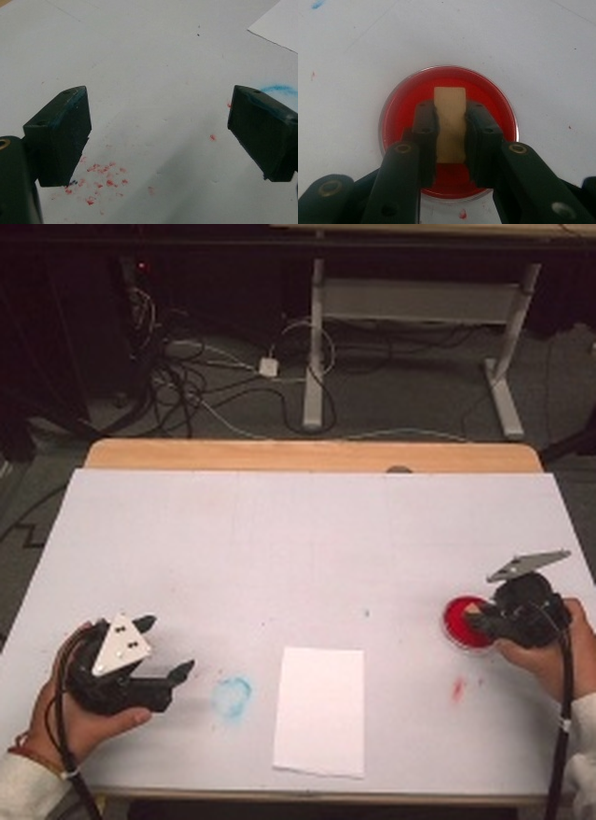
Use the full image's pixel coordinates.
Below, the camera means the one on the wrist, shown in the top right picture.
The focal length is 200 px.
| closer to camera (the small tan block near column 450, row 121 vs the spot at pixel column 583, row 117) | the small tan block near column 450, row 121 |
| the spot at pixel column 395, row 38 range from camera | 14.3 cm |
| the spot at pixel column 335, row 183 z-depth | 5.9 cm |
